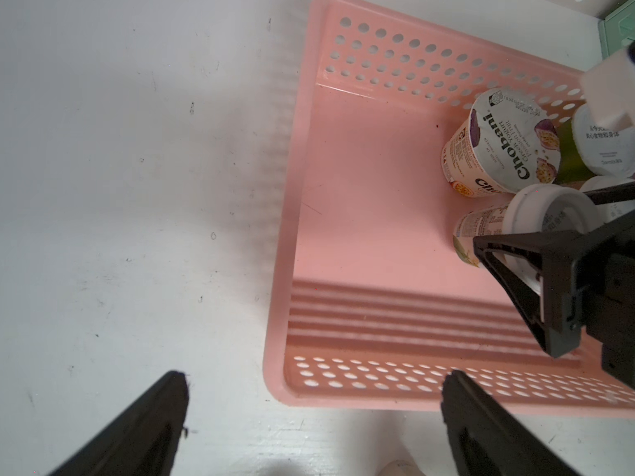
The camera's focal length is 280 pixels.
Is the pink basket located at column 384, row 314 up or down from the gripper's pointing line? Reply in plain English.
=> To aim directly at the pink basket located at column 384, row 314, the end effector must shift, in its own frame, down.
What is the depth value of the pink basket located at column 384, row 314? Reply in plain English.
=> Somewhere near 24.7 centimeters.
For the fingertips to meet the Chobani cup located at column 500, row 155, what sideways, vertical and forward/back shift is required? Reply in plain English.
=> Should be 15.5 centimeters to the right, 3.1 centimeters up and 17.1 centimeters forward.
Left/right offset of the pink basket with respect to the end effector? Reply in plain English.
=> Probably 6.1 centimeters to the right.
